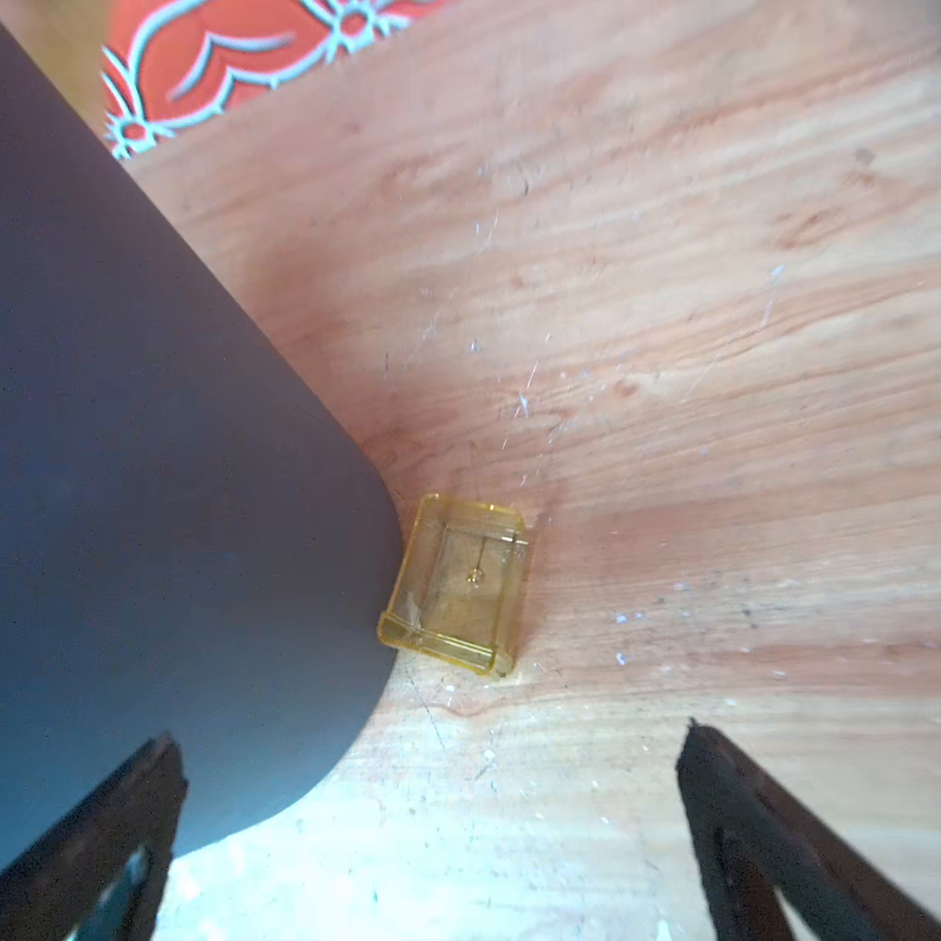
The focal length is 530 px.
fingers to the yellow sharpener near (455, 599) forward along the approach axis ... 0.120 meters.
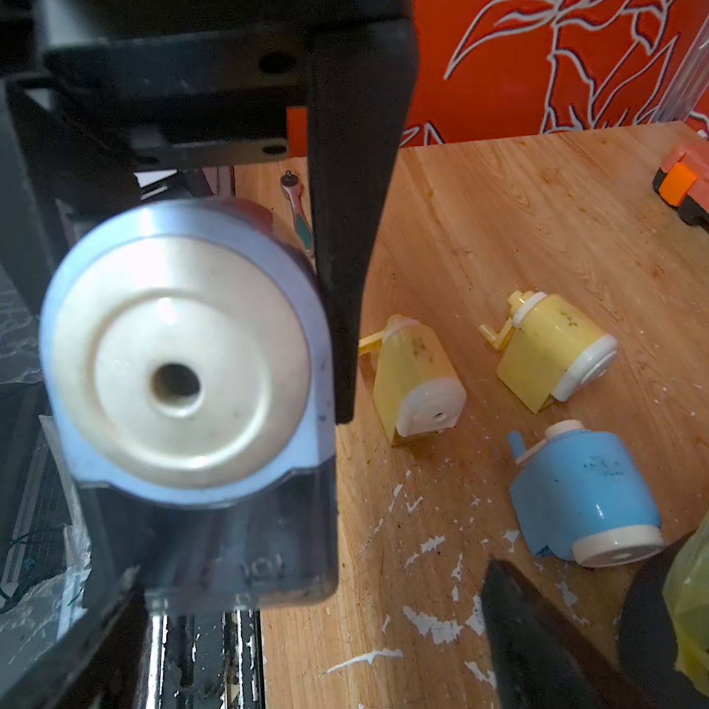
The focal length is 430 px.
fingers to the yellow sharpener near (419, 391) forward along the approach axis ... 0.193 meters.
